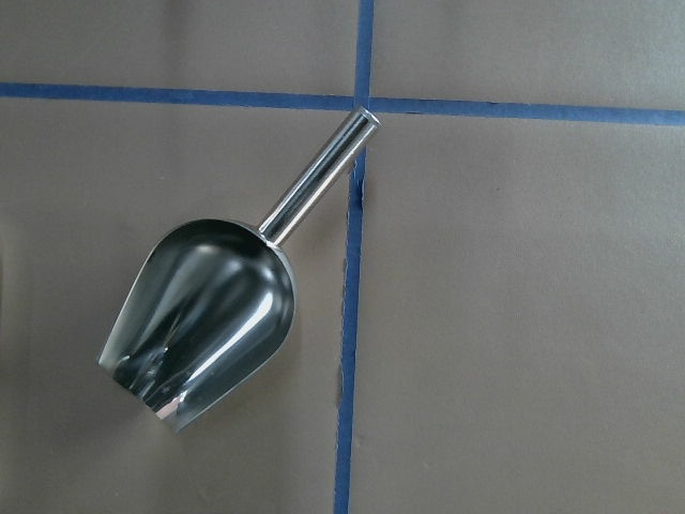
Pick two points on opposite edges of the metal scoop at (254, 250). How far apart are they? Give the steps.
Actual size ~ 23.0 cm
Edge pixels: (136, 394), (369, 112)
Size in pixels = sqrt((369 - 136)**2 + (394 - 112)**2) = 366 px
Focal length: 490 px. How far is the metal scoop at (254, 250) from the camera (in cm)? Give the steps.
Distance from the camera = focal length * actual size / size in pixels = 490 * 23.0 / 366 = 30.8 cm
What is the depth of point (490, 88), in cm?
34.3
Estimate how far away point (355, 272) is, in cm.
34.5
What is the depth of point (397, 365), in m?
0.34
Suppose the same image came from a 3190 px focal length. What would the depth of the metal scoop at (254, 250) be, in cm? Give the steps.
Distance from the camera = focal length * actual size / size in pixels = 3190 * 23.0 / 366 = 200.5 cm
